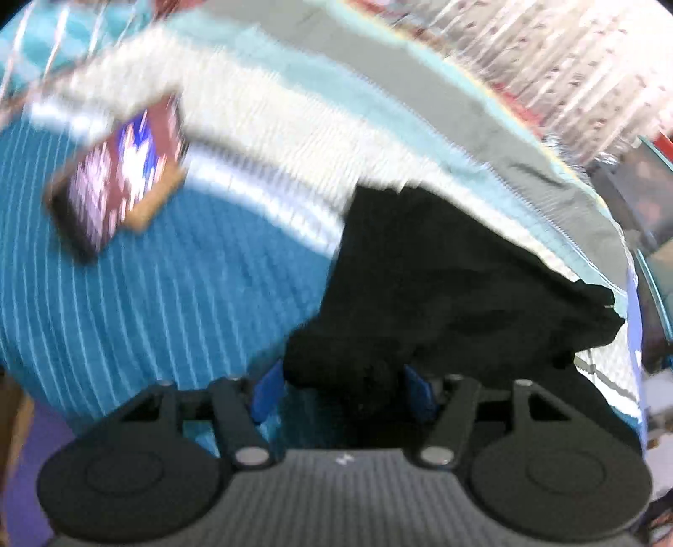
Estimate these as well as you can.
Where in the image do you see the teal-and-white striped bedcover, and how far from the camera (in cm)? Not visible? Then just say "None".
(147,302), 17.4cm
Find a phone. Give the pixel, then the depth in cm. Not visible? Then just say "None".
(122,176), 18.2cm
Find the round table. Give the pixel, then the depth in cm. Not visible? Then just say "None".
None
